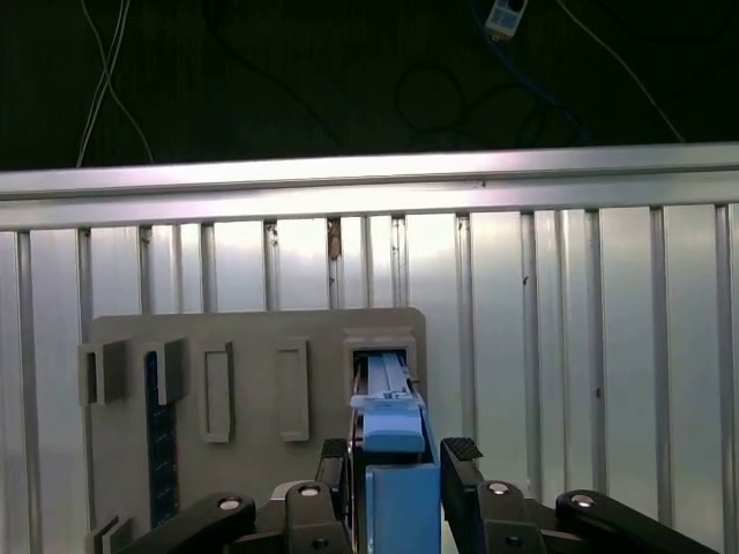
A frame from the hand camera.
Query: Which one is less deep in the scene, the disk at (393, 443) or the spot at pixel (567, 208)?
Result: The disk at (393, 443)
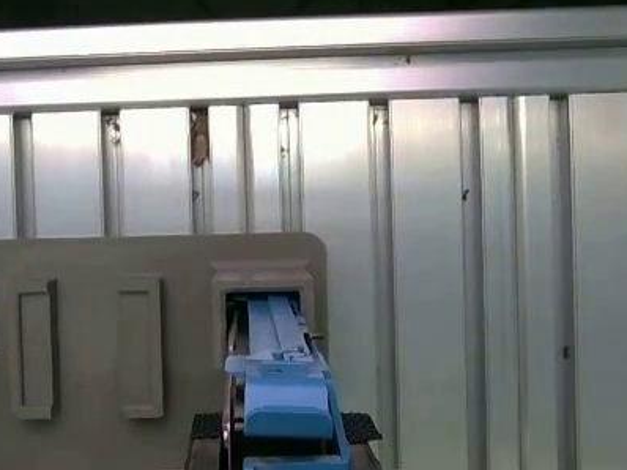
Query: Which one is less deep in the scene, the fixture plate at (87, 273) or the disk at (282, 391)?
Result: The disk
